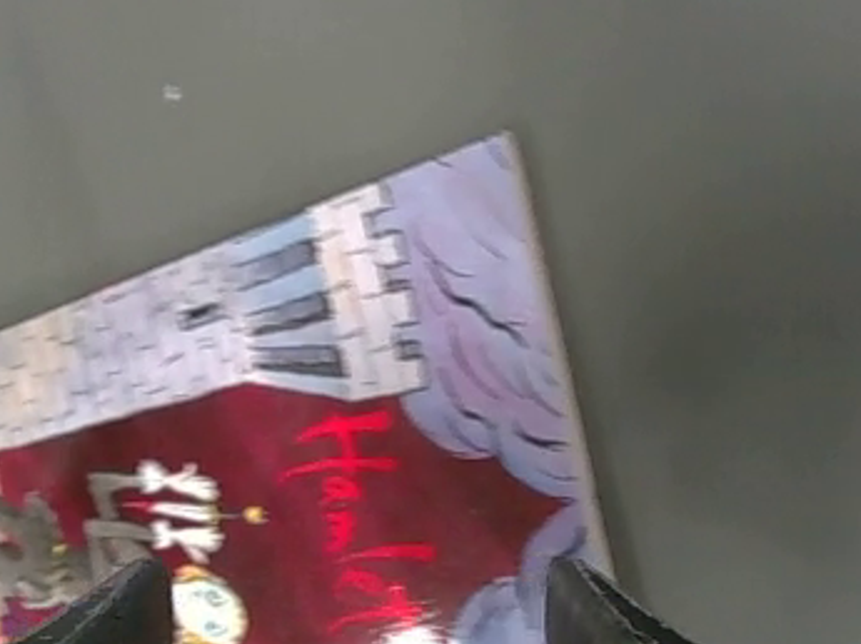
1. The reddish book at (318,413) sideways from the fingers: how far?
left: 9 mm
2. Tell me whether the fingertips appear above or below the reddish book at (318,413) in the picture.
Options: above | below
below
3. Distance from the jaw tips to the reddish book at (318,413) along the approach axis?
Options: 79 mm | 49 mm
49 mm
